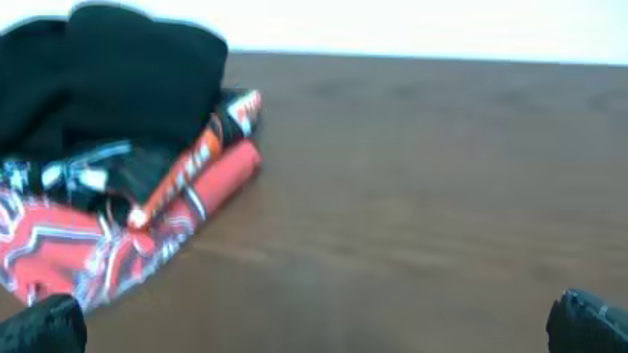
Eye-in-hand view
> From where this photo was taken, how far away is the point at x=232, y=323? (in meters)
The point at x=232, y=323 sits about 0.294 m away.
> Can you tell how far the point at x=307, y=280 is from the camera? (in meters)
Around 0.319 m.
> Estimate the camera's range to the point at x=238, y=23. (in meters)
Around 0.598 m.
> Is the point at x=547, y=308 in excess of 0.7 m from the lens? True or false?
false
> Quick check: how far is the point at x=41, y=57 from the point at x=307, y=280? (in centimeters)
Somewhere around 23.6 cm.
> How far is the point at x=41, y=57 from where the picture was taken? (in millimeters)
I'd estimate 337 mm.
